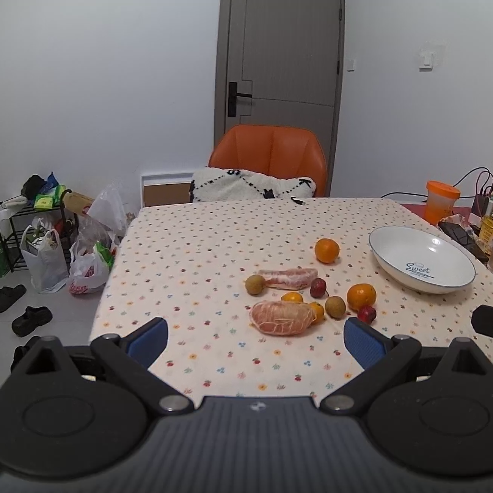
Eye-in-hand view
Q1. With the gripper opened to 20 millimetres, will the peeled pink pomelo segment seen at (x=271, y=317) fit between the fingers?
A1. no

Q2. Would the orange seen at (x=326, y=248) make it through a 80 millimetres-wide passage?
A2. yes

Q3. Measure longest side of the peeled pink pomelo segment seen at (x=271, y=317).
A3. 71 millimetres

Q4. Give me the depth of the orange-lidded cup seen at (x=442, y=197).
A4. 610 millimetres

